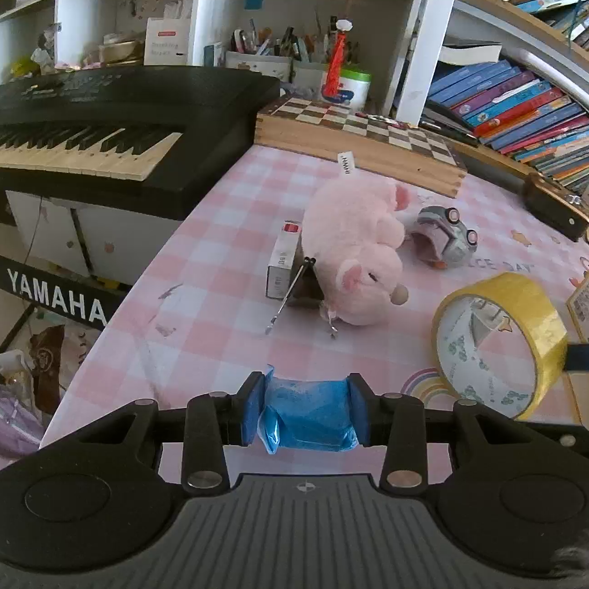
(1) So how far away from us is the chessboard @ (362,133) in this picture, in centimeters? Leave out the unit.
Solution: 39.5
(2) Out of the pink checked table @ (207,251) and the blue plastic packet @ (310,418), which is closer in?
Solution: blue plastic packet
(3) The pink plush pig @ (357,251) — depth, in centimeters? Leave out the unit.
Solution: 20.6
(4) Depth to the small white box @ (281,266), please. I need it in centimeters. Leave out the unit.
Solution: 21.9
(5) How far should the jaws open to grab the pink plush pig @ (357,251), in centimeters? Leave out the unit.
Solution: 6.5
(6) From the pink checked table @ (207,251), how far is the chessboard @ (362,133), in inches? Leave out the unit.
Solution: 10.5
